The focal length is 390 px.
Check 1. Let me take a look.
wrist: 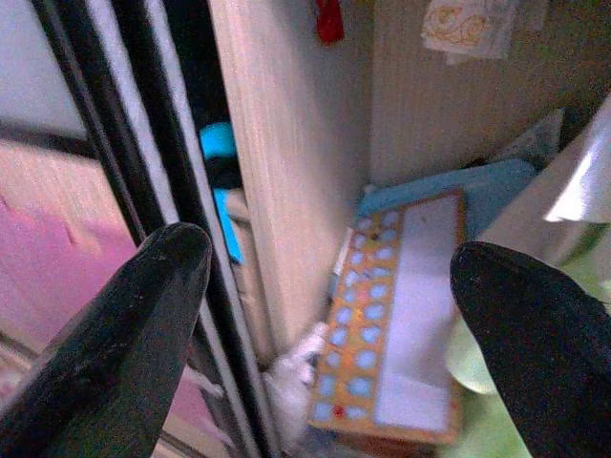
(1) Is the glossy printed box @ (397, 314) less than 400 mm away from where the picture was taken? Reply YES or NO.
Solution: NO
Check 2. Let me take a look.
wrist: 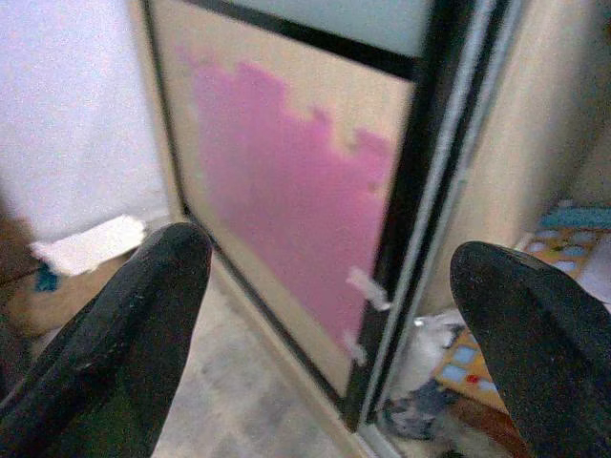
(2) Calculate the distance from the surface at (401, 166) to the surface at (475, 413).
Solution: approx 394 mm
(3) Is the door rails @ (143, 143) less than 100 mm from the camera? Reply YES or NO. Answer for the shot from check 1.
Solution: NO
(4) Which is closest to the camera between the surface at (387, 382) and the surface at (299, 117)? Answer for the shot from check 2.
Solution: That's the surface at (299, 117).
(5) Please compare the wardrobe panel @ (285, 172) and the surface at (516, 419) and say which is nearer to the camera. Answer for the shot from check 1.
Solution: The surface at (516, 419), it seems.
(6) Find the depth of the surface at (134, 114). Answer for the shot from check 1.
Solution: Estimated at 255 mm.
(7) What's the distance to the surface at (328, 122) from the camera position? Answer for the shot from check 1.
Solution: That's 522 mm.
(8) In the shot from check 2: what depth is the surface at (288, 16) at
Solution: I'd say 466 mm.
